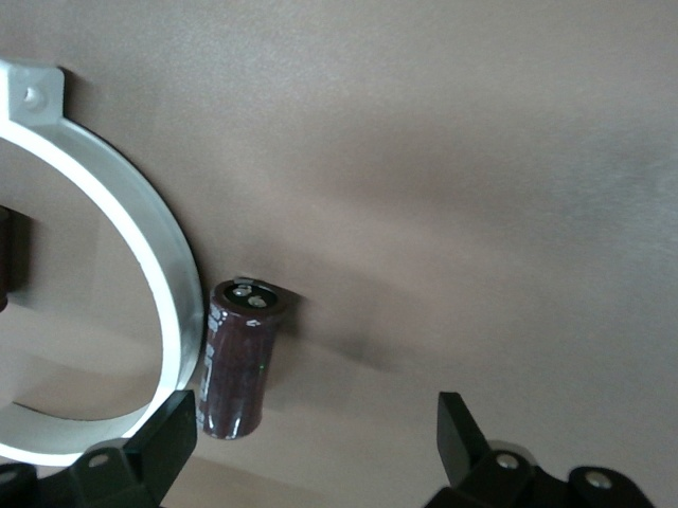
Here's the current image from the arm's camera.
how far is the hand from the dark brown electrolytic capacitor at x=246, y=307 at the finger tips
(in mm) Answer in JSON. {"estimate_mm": 52}
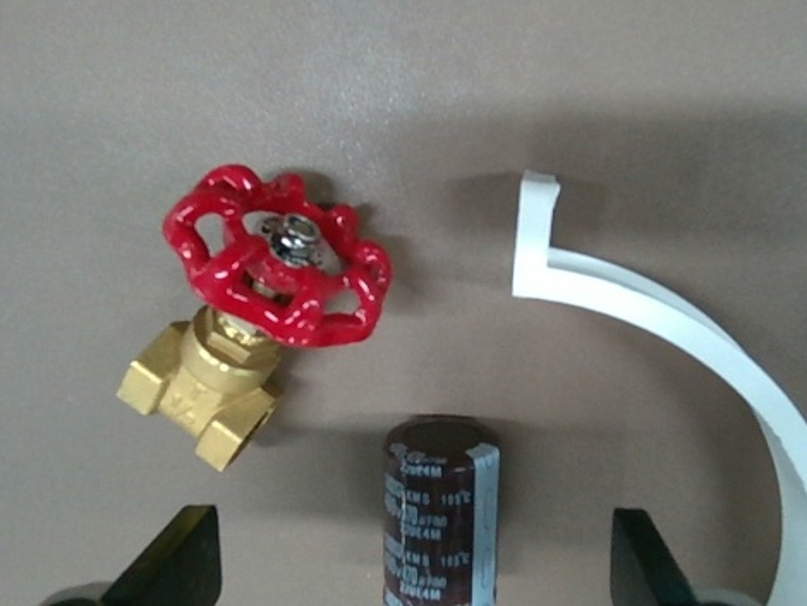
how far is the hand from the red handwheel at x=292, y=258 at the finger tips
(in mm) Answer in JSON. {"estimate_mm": 77}
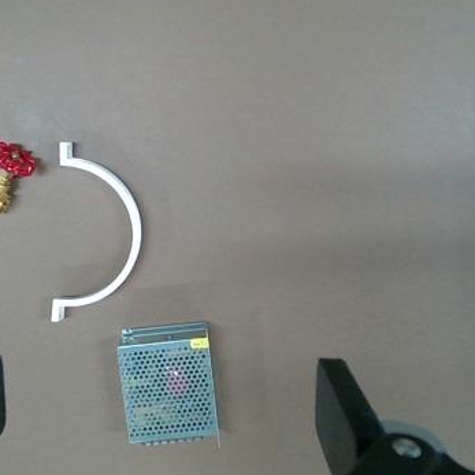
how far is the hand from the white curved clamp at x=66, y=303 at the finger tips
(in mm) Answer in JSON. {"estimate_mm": 440}
